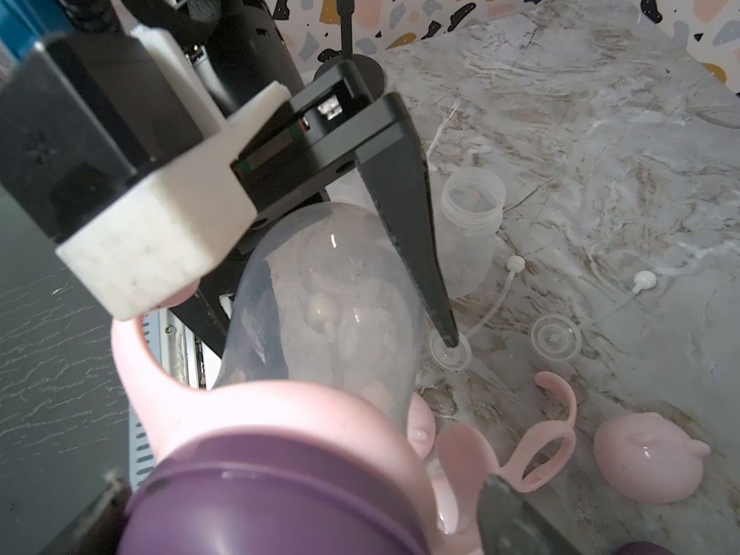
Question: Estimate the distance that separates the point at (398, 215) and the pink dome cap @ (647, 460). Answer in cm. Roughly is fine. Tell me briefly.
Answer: 34 centimetres or so.

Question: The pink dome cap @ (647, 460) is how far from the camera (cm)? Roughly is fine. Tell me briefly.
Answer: Roughly 36 centimetres.

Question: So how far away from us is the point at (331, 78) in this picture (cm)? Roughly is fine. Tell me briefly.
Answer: 14 centimetres, roughly.

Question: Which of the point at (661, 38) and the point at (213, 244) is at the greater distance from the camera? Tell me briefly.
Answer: Probably the point at (661, 38).

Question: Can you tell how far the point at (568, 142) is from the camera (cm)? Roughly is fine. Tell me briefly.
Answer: The depth is 58 centimetres.

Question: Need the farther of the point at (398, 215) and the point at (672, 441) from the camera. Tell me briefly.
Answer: The point at (672, 441) is the farther one.

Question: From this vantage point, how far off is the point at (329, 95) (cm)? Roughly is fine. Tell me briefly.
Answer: It's 14 centimetres away.

